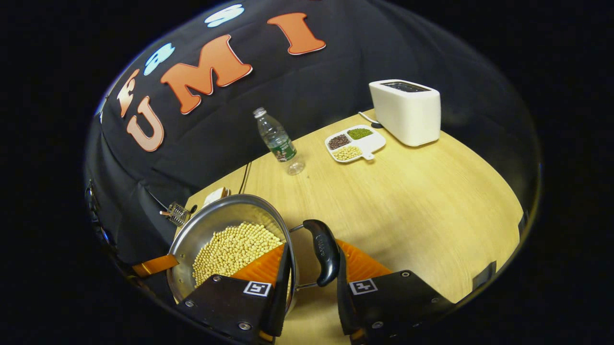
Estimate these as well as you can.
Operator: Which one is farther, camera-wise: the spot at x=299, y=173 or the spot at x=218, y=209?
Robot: the spot at x=299, y=173
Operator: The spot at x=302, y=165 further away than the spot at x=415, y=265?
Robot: yes
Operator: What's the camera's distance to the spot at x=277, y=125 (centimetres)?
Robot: 35.8 cm
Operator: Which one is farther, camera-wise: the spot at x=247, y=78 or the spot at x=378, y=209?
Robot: the spot at x=247, y=78
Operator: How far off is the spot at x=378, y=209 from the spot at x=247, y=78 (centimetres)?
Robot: 63.2 cm
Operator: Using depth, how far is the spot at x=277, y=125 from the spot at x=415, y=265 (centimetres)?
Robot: 43.4 cm
